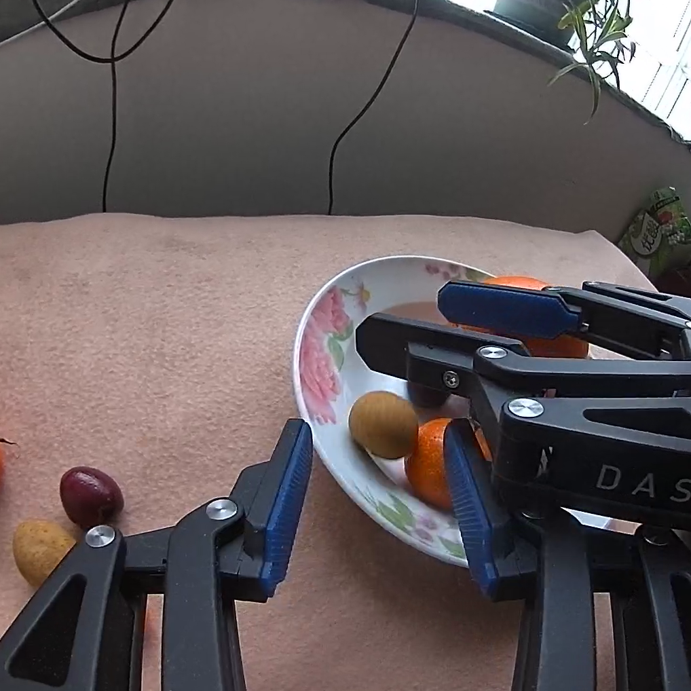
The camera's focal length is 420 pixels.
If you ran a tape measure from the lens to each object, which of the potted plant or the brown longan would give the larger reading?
The potted plant.
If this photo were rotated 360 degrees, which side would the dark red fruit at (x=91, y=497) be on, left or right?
Left.
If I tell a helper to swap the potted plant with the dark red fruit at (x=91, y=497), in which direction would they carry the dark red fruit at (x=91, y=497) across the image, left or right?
Right.
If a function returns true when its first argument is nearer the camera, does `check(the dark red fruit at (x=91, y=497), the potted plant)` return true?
Yes.
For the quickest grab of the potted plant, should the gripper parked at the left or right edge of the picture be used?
Right.
